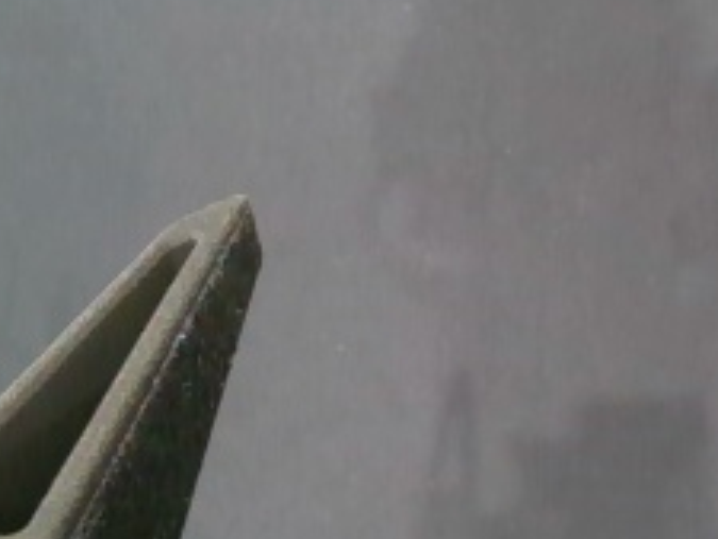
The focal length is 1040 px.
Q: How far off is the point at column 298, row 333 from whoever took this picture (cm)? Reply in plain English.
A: From the viewpoint of this photo, the point at column 298, row 333 is 33.7 cm away.
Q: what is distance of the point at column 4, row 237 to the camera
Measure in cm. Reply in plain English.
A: Seen from the camera, the point at column 4, row 237 lies at a depth of 36.2 cm.
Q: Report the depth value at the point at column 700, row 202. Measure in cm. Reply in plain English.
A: From the look of it, the point at column 700, row 202 is 30.9 cm from the camera.
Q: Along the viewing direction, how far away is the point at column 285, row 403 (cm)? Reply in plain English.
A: The depth of the point at column 285, row 403 is 33.6 cm.
